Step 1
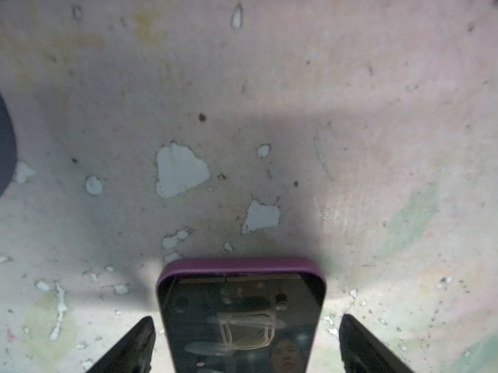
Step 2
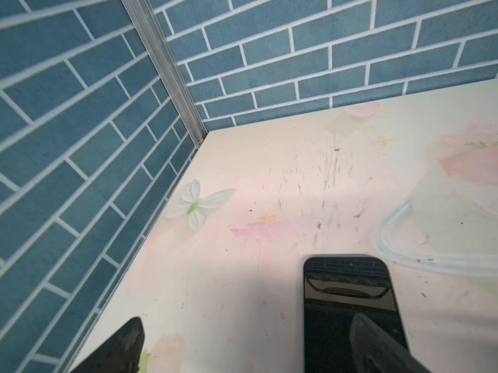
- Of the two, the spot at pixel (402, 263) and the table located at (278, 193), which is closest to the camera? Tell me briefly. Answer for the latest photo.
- The spot at pixel (402, 263), by the look of it.
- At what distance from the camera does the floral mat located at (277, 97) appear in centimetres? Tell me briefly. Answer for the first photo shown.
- Depth: 7.0 cm.
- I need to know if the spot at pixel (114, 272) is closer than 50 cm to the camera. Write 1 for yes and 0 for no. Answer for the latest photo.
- 1
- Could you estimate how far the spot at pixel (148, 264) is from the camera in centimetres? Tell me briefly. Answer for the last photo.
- Roughly 27.9 cm from the viewpoint.
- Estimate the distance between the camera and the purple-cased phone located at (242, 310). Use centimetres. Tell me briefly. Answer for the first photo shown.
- About 8.8 cm from the camera.
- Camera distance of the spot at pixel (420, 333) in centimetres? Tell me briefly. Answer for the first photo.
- The spot at pixel (420, 333) sits about 11.6 cm away.
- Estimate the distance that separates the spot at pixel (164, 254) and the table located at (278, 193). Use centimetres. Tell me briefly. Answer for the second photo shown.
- I'd say 17.7 cm.
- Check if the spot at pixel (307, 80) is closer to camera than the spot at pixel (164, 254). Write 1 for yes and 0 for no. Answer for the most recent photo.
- 0
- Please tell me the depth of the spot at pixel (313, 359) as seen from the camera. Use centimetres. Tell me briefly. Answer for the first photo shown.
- About 11.9 cm.
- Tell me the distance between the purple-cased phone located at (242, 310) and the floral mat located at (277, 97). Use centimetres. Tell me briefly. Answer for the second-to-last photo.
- Approximately 8.0 cm.
